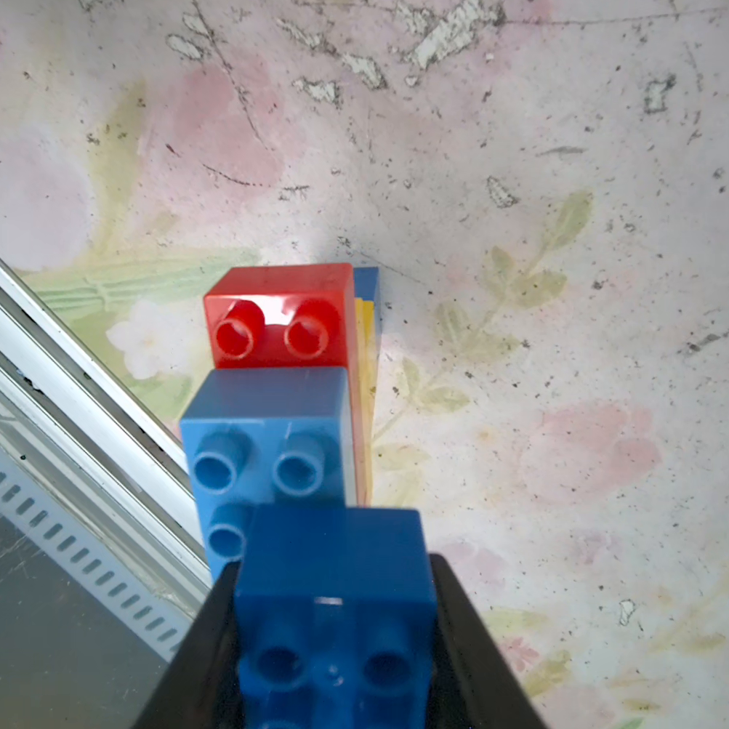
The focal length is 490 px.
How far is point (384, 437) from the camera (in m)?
0.252
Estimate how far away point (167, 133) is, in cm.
21.2
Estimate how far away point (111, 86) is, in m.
0.208
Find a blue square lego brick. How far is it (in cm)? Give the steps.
Position in the image: (335, 585)
Edges: (239, 629), (433, 629)
Size in the image = 433 − 239 = 194 px
True size ≈ 3.1 cm
Distance from the camera = focal length × true size ÷ size in the image = 490 × 3.1 ÷ 194 = 7.8 cm
